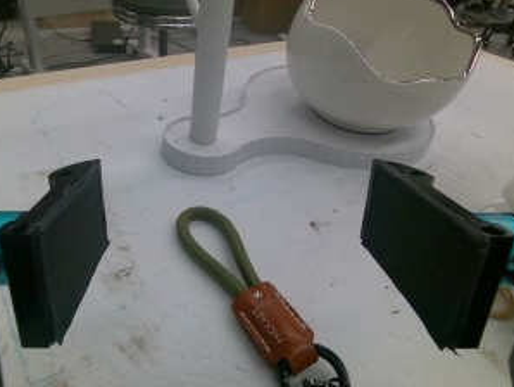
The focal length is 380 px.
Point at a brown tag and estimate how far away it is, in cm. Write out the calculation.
Location: (278, 330)
Opposite edges: (255, 344), (297, 314)
Size in pixels = √((297 − 255)² + (344 − 314)²) = 52 px
True size ≈ 2.3 cm
Depth = focal length × true size / size in pixels = 380 × 2.3 / 52 = 16.8 cm
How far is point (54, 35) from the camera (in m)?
2.241
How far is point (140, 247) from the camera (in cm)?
20.8
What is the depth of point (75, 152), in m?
0.270
